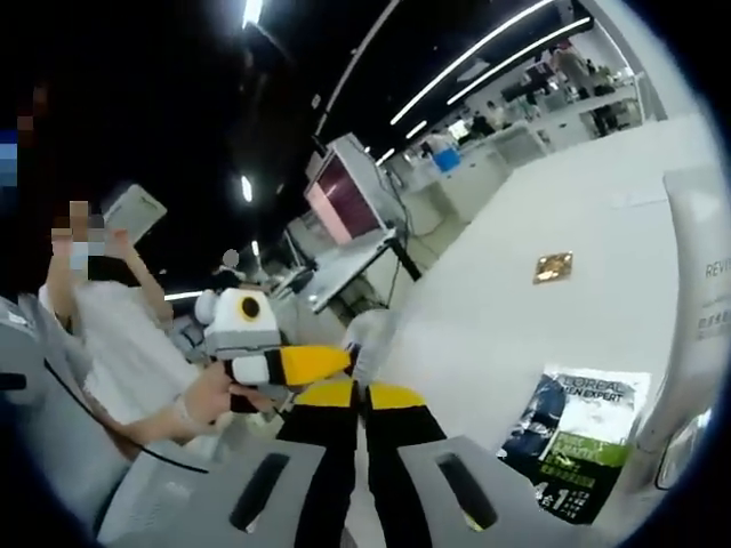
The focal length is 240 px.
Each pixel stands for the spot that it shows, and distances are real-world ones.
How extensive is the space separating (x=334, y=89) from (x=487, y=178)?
8.909ft

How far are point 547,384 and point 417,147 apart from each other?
5146mm

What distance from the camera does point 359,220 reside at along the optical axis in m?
0.61

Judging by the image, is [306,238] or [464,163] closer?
[464,163]

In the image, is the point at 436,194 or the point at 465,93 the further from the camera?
the point at 465,93

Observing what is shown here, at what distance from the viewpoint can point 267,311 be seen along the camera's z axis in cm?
24.6

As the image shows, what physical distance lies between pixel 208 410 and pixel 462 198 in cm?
294.5

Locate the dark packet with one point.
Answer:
(577, 440)

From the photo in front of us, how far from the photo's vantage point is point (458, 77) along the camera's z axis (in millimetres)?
3460

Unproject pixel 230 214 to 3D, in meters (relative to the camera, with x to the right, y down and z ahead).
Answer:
(-2.182, -1.015, 3.515)

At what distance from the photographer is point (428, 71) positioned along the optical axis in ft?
11.13

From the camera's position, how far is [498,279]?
0.36 metres

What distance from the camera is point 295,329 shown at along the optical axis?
181.6cm

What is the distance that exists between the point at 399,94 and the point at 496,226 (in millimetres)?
4939

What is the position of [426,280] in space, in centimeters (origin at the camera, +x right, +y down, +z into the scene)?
(15.0, 1.2, 55.0)

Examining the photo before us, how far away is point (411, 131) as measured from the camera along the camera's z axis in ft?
14.63

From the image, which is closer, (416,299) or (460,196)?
(416,299)

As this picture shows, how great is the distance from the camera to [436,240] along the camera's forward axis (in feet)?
10.25
